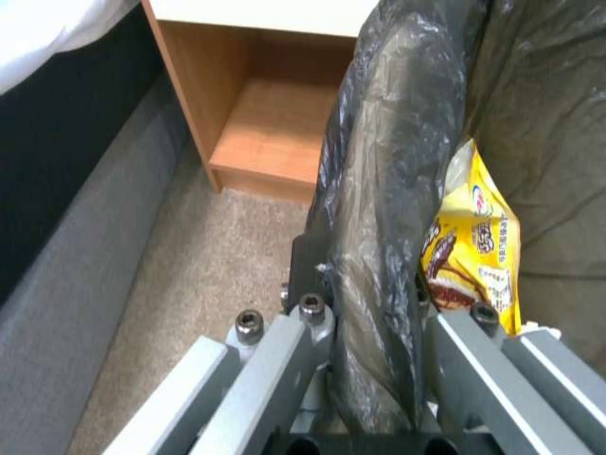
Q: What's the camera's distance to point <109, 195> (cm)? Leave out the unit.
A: 47.4
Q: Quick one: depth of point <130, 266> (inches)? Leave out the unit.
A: 21.1
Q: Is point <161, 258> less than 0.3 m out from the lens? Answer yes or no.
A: no
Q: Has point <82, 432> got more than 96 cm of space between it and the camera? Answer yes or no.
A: no
